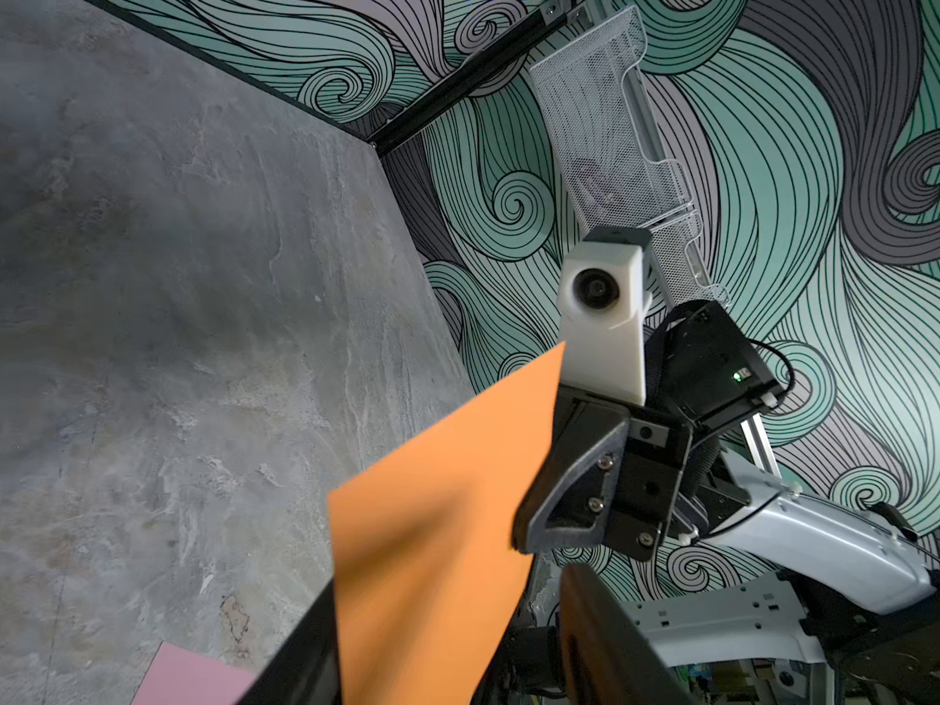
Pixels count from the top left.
Query: Fingertips to the pink paper seen at x=187, y=679: how far (cm)?
Result: 24.5 cm
